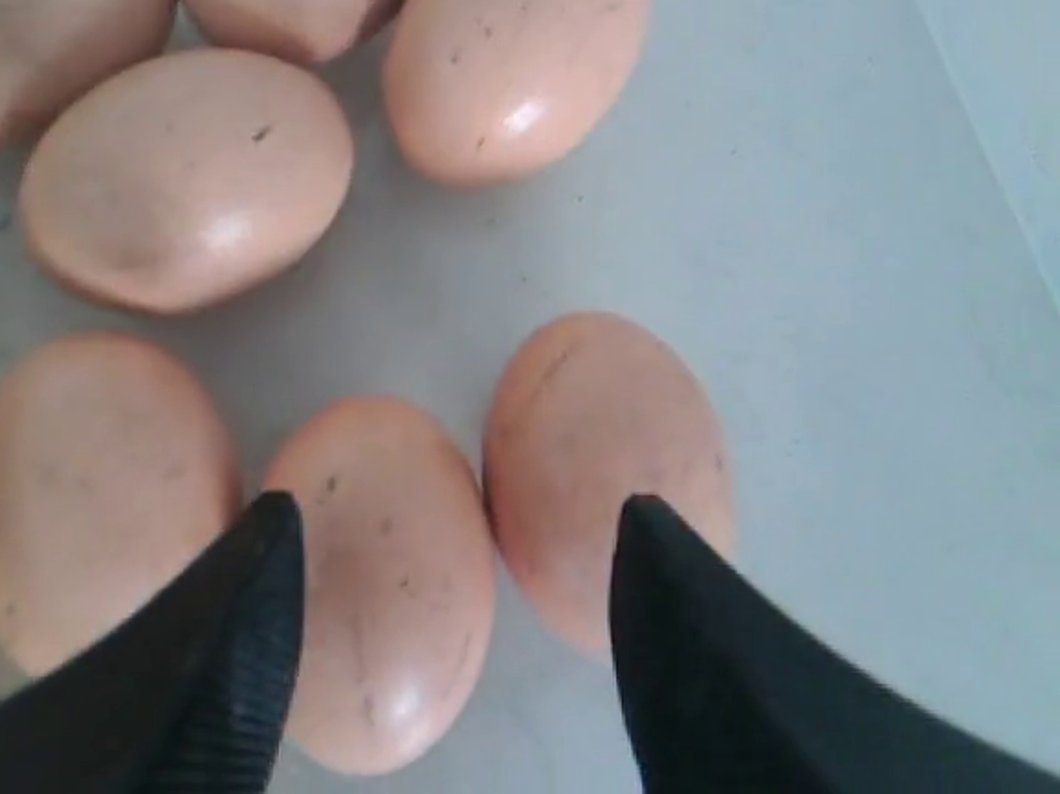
[INFO] the brown egg seen at [189, 180] aperture needed: 2 in.
[INFO] camera range to the brown egg seen at [189, 180]: 6 in.
